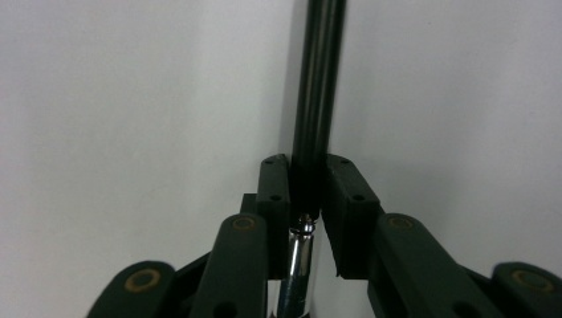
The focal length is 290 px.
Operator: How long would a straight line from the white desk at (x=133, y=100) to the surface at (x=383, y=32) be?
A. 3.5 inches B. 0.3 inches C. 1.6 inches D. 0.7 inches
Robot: A.
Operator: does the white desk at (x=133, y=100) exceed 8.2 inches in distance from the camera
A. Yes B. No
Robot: B.
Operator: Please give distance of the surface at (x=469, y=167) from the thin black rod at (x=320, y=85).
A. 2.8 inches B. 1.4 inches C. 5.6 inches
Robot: A.
